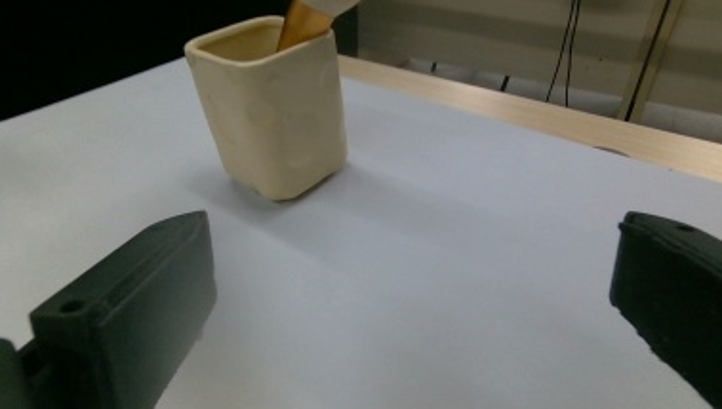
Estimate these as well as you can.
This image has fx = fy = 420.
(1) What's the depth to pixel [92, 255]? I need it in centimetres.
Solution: about 28.3 centimetres
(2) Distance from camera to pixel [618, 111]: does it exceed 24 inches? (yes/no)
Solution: yes
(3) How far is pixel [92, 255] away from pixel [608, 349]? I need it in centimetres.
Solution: about 31.5 centimetres
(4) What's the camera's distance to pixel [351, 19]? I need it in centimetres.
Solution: about 143.2 centimetres
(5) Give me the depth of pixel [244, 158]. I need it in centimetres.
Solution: about 29.0 centimetres
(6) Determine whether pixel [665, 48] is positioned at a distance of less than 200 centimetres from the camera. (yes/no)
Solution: yes
